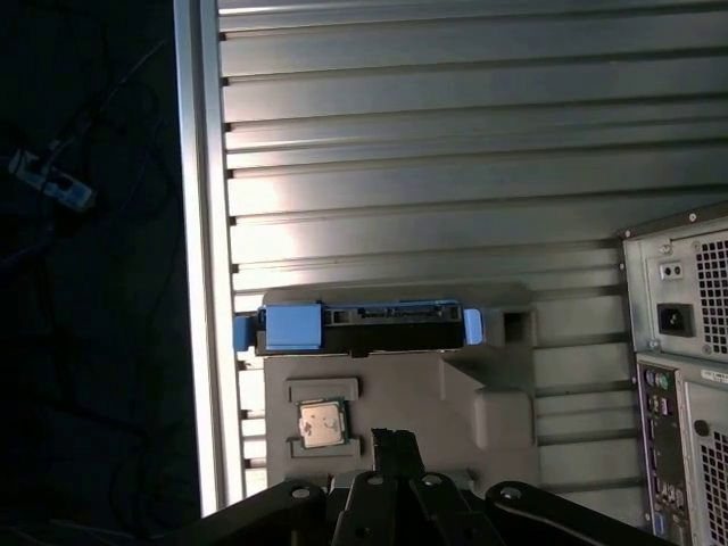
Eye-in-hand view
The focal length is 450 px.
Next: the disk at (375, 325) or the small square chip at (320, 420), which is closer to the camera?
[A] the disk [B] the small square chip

[A]

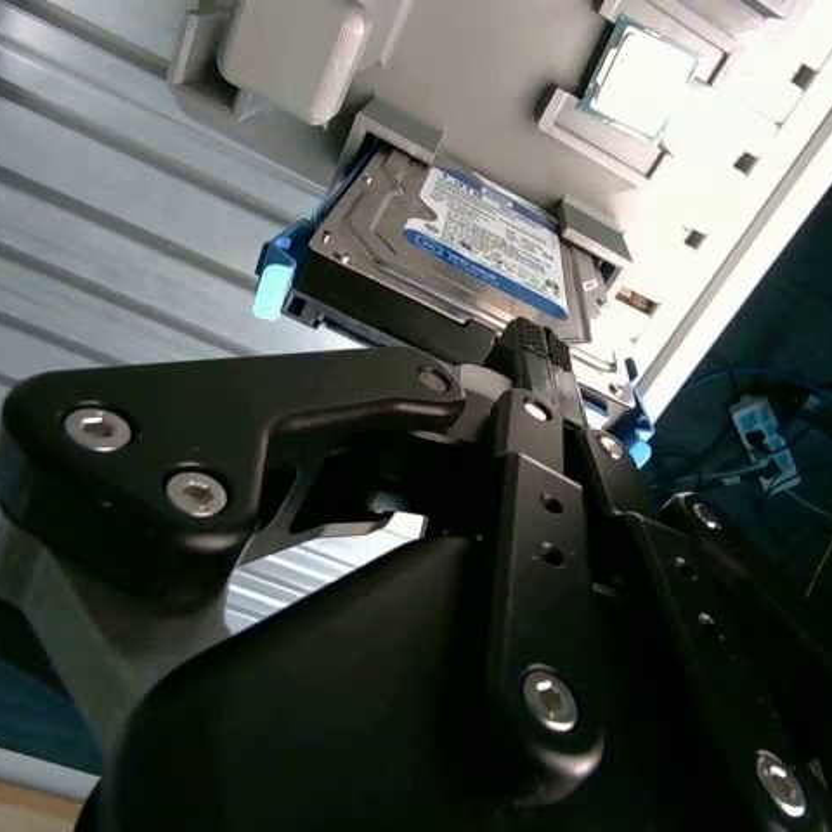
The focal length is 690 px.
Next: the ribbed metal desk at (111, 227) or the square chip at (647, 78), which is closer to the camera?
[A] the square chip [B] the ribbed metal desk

[A]

